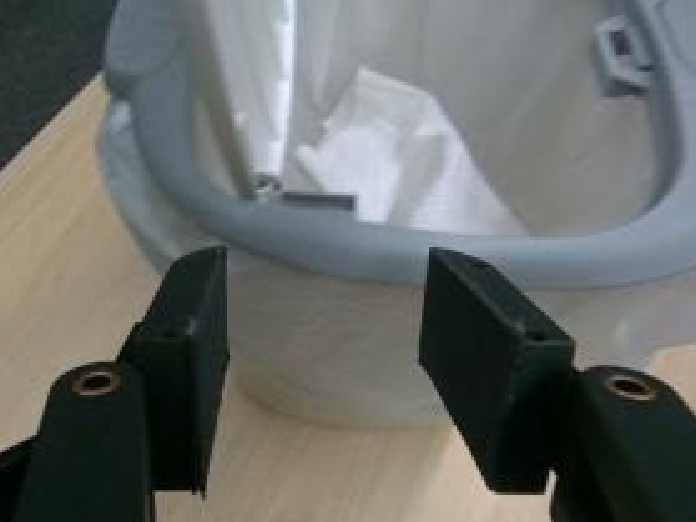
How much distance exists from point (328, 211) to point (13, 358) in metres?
0.326

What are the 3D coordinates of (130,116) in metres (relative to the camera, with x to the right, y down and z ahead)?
(-0.069, -0.046, 0.165)

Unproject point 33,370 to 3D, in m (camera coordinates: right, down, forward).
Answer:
(-0.223, 0.078, 0.359)

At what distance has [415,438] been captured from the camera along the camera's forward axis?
369 mm

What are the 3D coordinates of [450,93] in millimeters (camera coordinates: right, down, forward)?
(52, -87, 290)

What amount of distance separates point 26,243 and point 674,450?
45.4 cm

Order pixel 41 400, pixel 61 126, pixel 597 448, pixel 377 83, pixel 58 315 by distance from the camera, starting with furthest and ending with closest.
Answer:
pixel 61 126 > pixel 58 315 > pixel 41 400 > pixel 377 83 > pixel 597 448

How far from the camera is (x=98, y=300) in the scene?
390mm

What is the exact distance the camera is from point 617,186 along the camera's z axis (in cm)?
20.9

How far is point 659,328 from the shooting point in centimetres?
19.6

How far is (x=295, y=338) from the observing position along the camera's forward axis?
18.7 centimetres

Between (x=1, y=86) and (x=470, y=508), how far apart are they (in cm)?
154.9

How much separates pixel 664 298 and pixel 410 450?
22.3 centimetres

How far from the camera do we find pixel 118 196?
0.566 feet

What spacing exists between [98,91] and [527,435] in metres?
0.528

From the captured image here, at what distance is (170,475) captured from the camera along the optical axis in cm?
7.5

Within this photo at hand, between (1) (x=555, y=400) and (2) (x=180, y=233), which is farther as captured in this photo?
(2) (x=180, y=233)

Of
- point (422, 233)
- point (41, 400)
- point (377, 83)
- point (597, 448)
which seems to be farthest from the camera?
point (41, 400)

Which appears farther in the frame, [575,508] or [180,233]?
[180,233]

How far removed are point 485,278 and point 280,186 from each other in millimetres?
77

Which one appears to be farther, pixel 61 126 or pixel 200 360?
pixel 61 126

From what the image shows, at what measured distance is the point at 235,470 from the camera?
0.345 m

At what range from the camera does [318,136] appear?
30.1 centimetres
